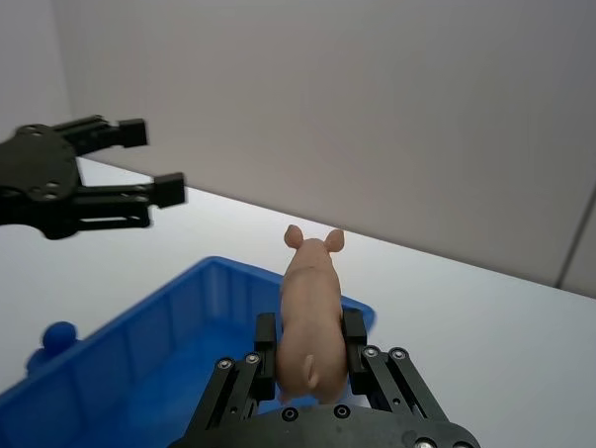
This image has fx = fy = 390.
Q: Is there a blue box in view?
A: yes
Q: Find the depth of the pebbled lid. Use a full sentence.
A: I'd need a view that shows the pebbled lid, and this one doesn't.
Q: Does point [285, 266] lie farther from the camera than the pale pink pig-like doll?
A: yes
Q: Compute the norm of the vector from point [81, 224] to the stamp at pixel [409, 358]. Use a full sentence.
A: This image doesn't seem to have a stamp in it.
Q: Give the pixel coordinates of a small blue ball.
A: [57, 334]
